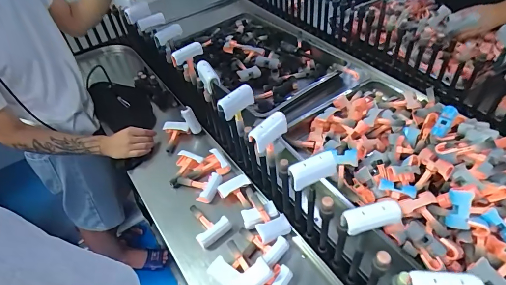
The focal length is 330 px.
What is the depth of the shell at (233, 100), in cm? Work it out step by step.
Opposite edges: (219, 111), (251, 87)
Real span ≈ 7.9 cm
Apparent span = √((251 - 219)² + (111 - 87)²) = 40 px
Distance = focal length · real span / apparent span = 330 · 7.9 / 40 = 65.2 cm
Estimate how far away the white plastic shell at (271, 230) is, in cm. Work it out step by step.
Opposite edges: (259, 235), (288, 221)
Real span ≈ 6.8 cm
Apparent span = √((288 - 259)² + (235 - 221)²) = 32 px
Distance = focal length · real span / apparent span = 330 · 6.8 / 32 = 70.1 cm
